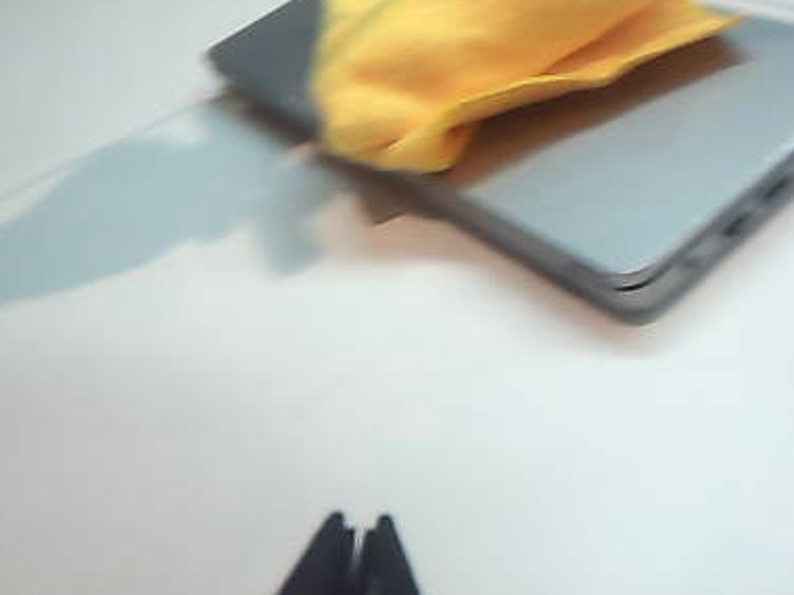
Find the depth of the yellow rag at (446, 40). Give it in inches. Round it. Return JSON. Answer: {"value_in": 13}
left shift needed to align gripper with the laptop at (621, 186)? Return JSON. Answer: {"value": false}
Question for the scene: gripper goes 5 inches ahead in its facing direction — is the laptop at (621, 186) still beyond it? Return JSON. Answer: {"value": true}
